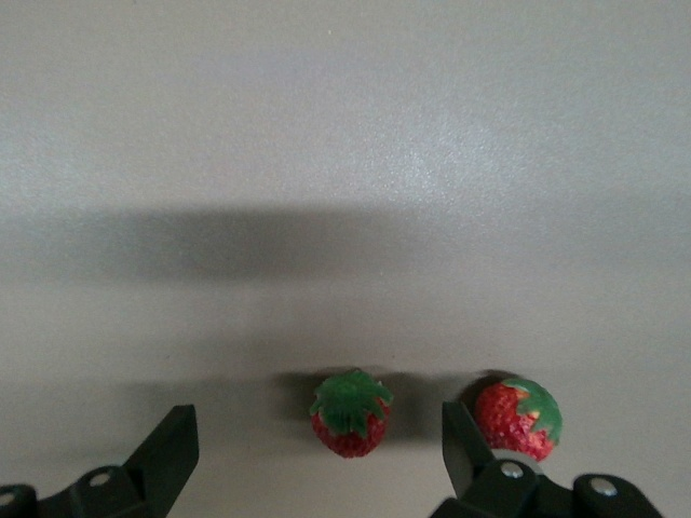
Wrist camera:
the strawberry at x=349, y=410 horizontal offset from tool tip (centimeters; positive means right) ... 1.1
